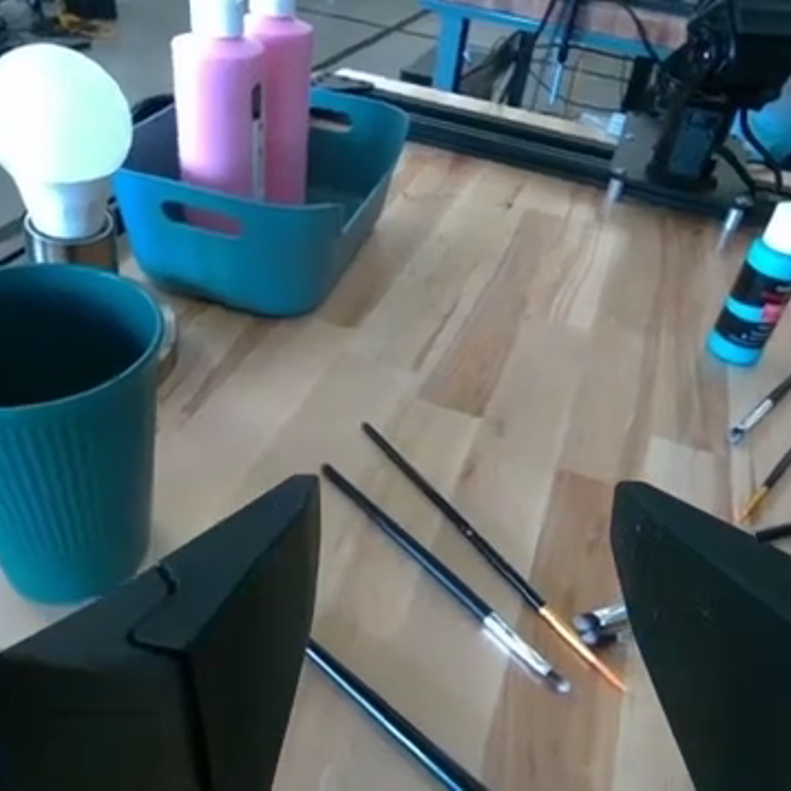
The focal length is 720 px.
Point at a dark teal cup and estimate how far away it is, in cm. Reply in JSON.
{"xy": [16, 352], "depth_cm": 25.8}
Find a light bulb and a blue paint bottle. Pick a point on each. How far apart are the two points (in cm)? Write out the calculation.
Light bulb: pixel (51, 102), depth ≈ 27.8 cm
Blue paint bottle: pixel (778, 257), depth ≈ 41.2 cm
Difference across the image ≈ 35.7 cm
Depth difference = 41.2 - 27.8 = 13.4 cm
Distance = sqrt(difference across the image^2 + depth difference^2) = sqrt(35.7^2 + 13.4^2) = 38.1 cm
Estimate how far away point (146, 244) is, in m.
0.413
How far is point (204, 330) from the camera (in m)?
0.411
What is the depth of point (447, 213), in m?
0.582
